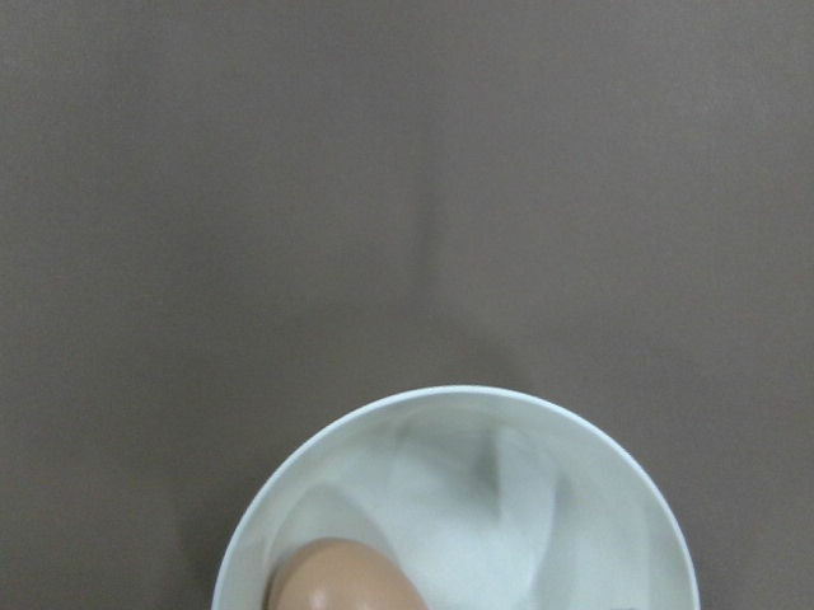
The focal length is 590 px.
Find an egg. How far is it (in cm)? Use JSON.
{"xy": [335, 572], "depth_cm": 15.9}
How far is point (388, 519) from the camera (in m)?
0.19
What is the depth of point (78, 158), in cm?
18.9
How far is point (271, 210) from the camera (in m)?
0.19
